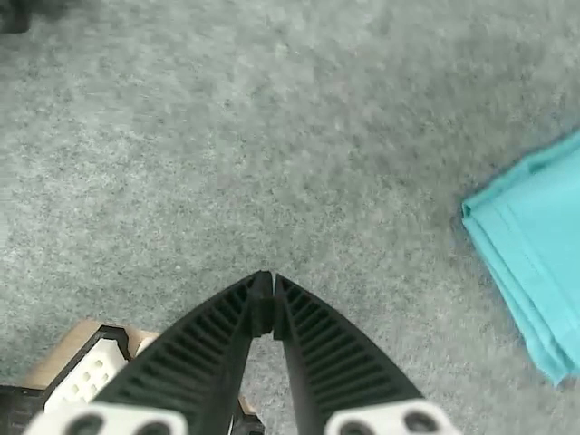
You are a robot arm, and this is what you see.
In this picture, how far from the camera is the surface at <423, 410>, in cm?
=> 7.6
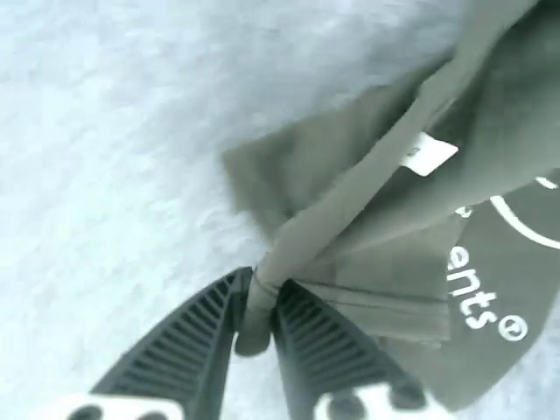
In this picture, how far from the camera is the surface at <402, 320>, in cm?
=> 18.2
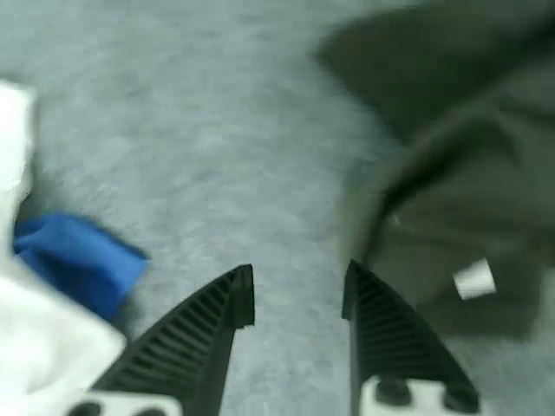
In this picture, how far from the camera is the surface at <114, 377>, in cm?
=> 8.1
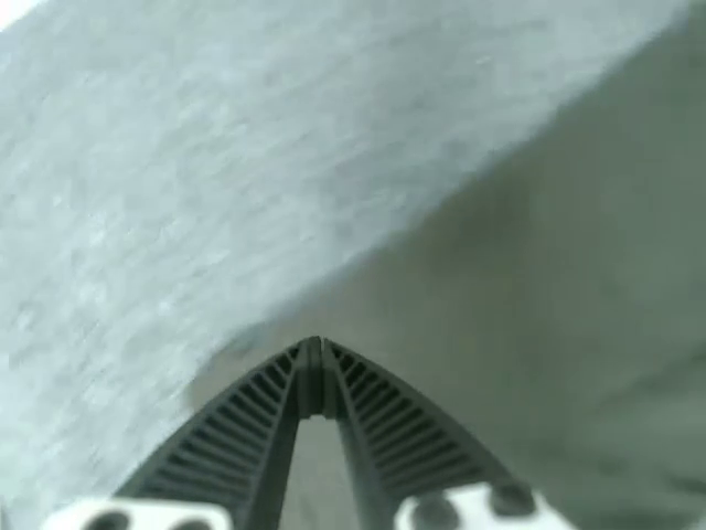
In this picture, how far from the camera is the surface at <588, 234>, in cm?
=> 20.3
